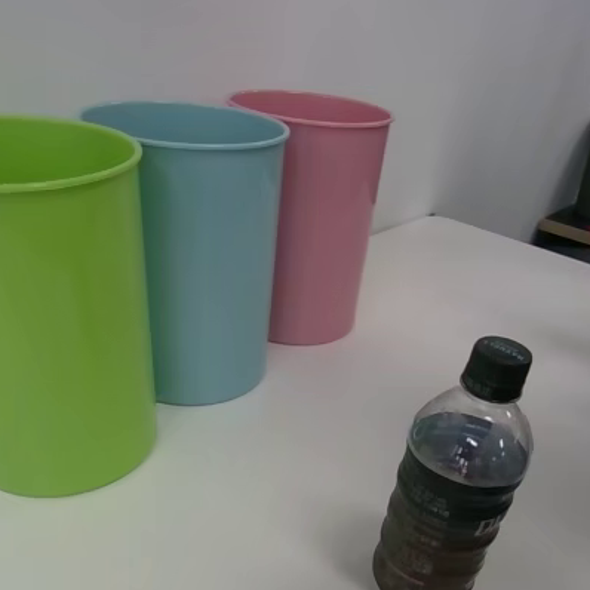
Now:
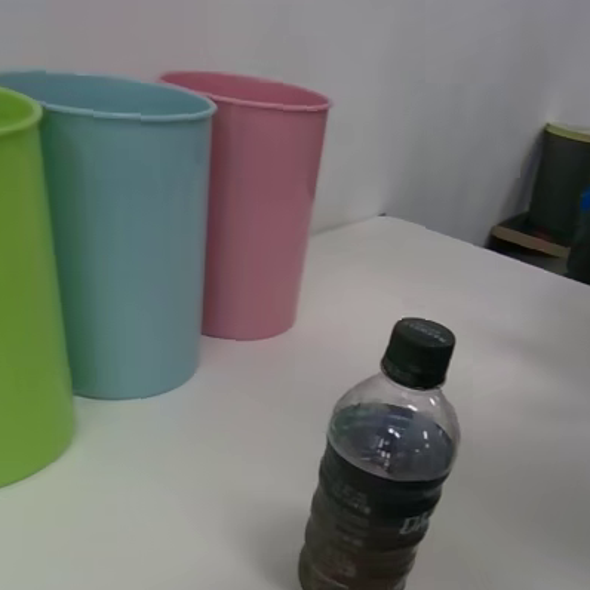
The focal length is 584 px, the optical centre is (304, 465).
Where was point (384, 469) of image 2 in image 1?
[462, 475]
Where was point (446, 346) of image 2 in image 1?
[524, 363]
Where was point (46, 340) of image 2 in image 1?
[138, 355]
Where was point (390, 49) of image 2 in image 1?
[442, 52]
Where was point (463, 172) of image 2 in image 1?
[511, 168]
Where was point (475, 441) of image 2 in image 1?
[534, 442]
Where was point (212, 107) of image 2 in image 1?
[286, 132]
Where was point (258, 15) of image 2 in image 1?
[317, 31]
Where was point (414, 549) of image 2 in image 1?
[486, 549]
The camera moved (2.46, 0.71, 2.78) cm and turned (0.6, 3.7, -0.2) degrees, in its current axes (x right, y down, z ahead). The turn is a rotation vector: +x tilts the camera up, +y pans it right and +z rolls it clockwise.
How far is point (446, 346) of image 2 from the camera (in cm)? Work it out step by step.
Match in image 1: (524, 363)
Lens distortion: small
With the camera's turn undone = (524, 363) rotated by (-0.6, -3.7, 0.2) degrees = (482, 372)
Parallax in x = 482 - 446 = 36 px
Pixels from centre = 482 - 304 = 178 px
Depth = (focal length · move right - pixels from centre · move ahead) / parallax = (584 · 2.46 - 178 · 2.78) / 36 = (1436.64 - 494.84) / 36 = 941.8 / 36 = 26.2 cm
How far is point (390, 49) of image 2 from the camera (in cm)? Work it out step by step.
Match in image 1: (442, 52)
Lens distortion: small
With the camera's turn undone = (442, 52) rotated by (-0.6, -3.7, 0.2) degrees = (403, 67)
Parallax in y = 67 - 49 = 18 px
Pixels from centre = 67 - 465 = -398 px
Depth = (focal length · move down - pixels from centre · move ahead) / parallax = (584 · 0.71 - (-398) · 2.78) / 18 = (414.64 - (-1106.44)) / 18 = 1521.08 / 18 = 84.5 cm
